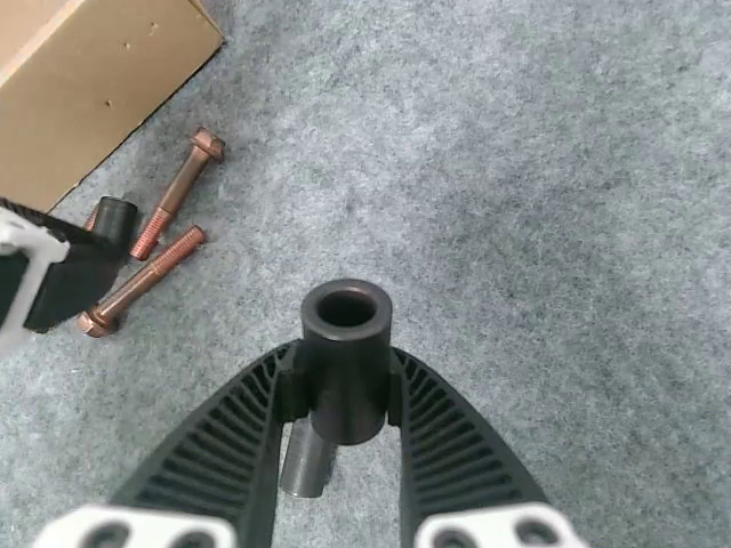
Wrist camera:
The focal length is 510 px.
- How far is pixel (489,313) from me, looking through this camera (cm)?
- approx. 20.8 cm
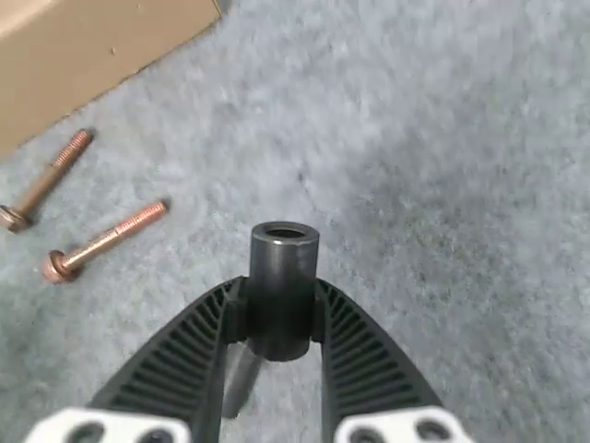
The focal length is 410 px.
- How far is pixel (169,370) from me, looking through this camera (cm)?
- approx. 9.0 cm
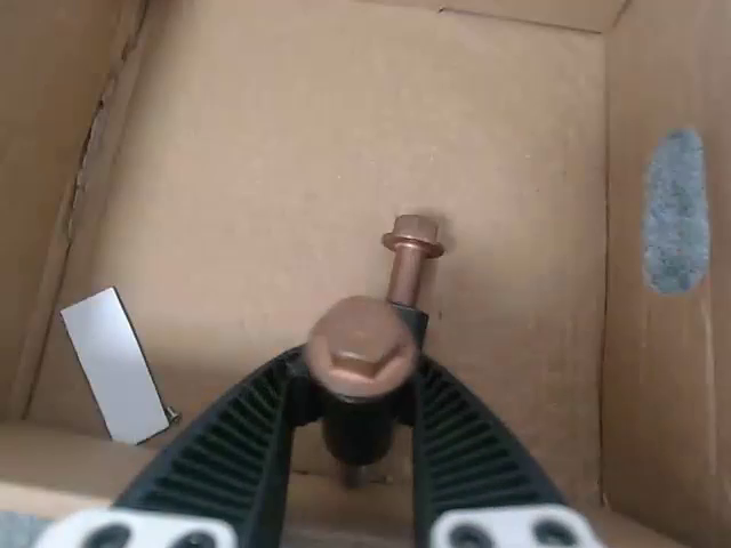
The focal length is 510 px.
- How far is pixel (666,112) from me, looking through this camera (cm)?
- approx. 16.0 cm
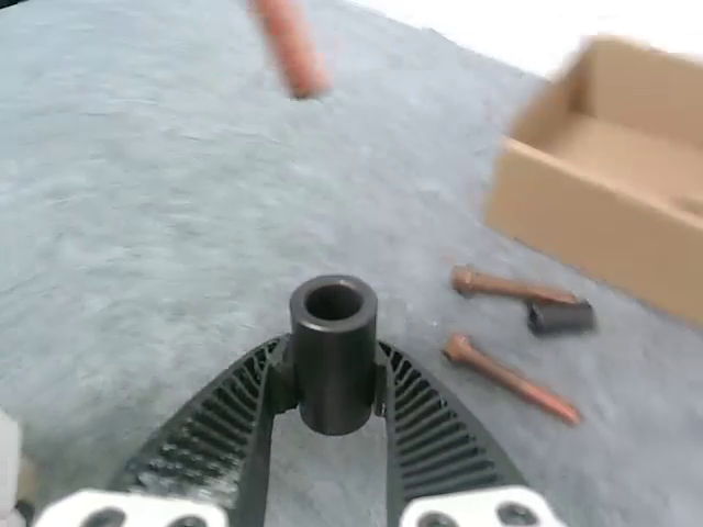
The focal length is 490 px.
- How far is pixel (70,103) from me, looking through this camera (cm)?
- approx. 41.8 cm
